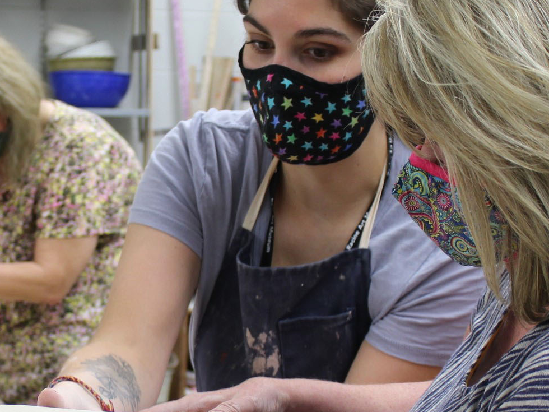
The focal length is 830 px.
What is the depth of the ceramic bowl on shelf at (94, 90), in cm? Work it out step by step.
Opposite edges: (50, 85), (128, 85)
True size ≈ 34.5 cm
Apparent size = 128 - 50 = 78 px
Distance = focal length × true size / apparent size = 830 × 34.5 / 78 = 367.1 cm
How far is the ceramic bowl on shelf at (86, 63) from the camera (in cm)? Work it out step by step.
Opposite edges: (47, 64), (115, 63)
True size ≈ 29.9 cm
Apparent size = √((115 - 47)² + (64 - 63)²) = 68 px
Distance = focal length × true size / apparent size = 830 × 29.9 / 68 = 365.0 cm
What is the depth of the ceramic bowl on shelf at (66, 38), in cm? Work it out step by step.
Opposite edges: (46, 54), (91, 34)
True size ≈ 22.3 cm
Apparent size = √((91 - 46)² + (54 - 34)²) = 49 px
Distance = focal length × true size / apparent size = 830 × 22.3 / 49 = 377.7 cm
